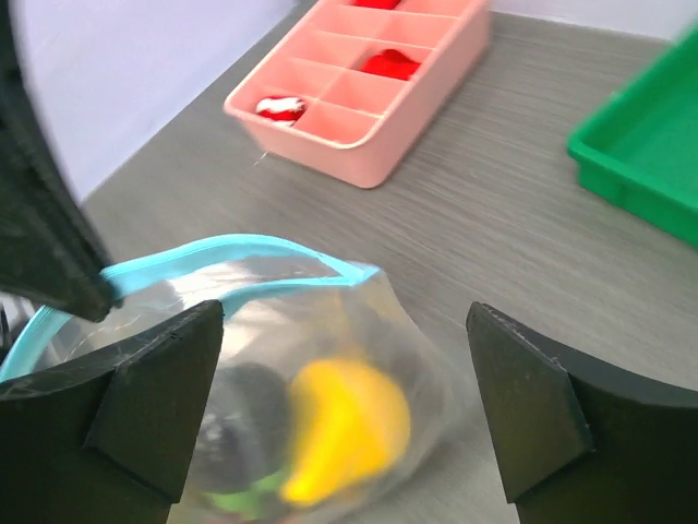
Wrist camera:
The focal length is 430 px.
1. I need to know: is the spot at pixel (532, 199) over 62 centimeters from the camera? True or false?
false
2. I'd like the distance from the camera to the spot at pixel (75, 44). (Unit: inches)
25.4
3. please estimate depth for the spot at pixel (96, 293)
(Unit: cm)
14.7
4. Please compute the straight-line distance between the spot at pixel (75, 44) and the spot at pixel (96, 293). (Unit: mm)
690
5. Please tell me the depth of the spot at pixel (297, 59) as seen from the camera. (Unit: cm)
58.5
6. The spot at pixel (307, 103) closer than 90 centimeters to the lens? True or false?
true
